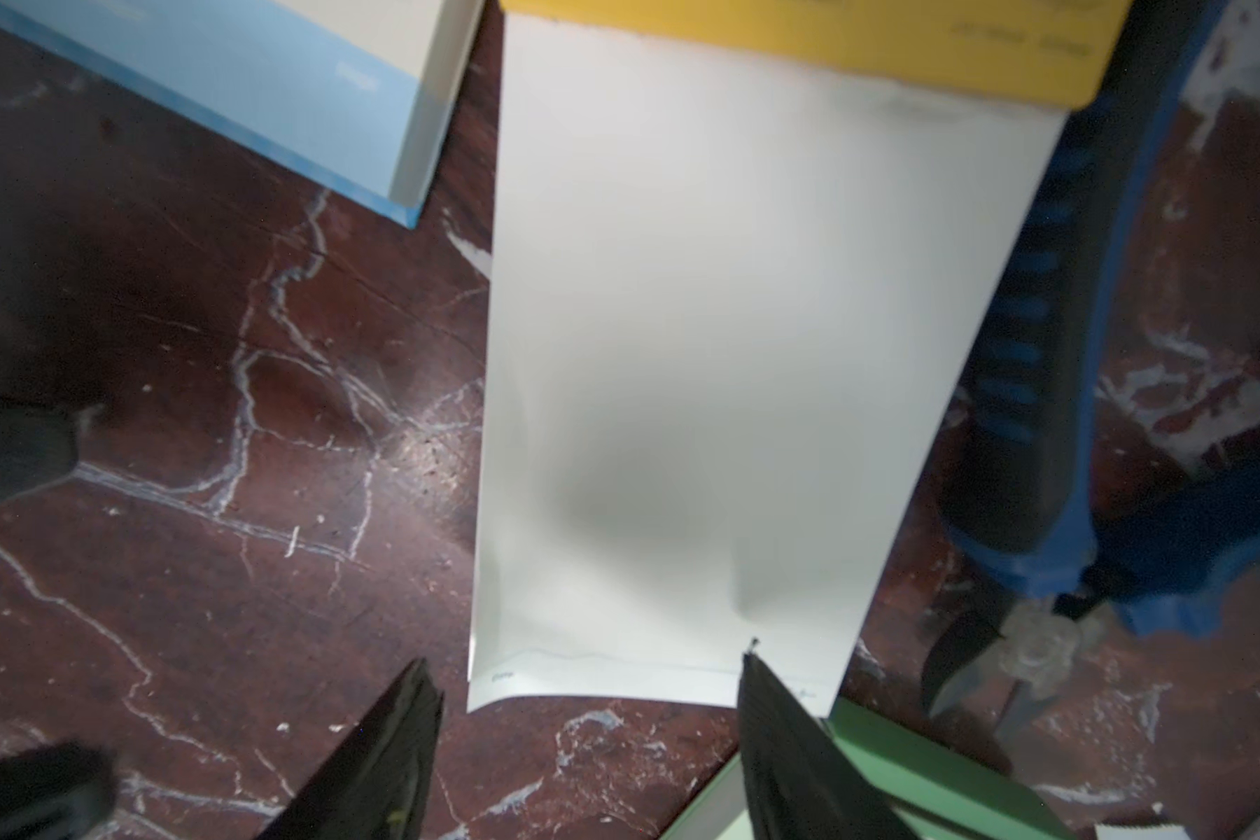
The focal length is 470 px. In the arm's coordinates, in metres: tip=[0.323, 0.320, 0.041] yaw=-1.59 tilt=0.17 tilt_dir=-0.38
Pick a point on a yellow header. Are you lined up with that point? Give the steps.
Yellow header: pixel (1026, 50)
Going straight down, the gripper lands at: (581, 600)
Gap right in the image: about 0.069 m
Gap up in the image: about 0.105 m
Image right, in the arm's axes = (cos(yaw), sin(yaw)) = (cos(-1.59), sin(-1.59)) = (-0.019, -1.000)
Image up, in the arm's axes = (-sin(yaw), cos(yaw)) = (1.000, -0.019)
Move = gap right * image right + gap up * image up = 0.069 * (-0.019, -1.000) + 0.105 * (1.000, -0.019) = (0.104, -0.071) m
New position = tip + move = (0.323, 0.320) + (0.104, -0.071) = (0.427, 0.249) m
Length of the move = sqrt(0.104^2 + (-0.071)^2) = 0.126 m
Lined up (within 0.02 m)? 0.126 >= 0.02, so no
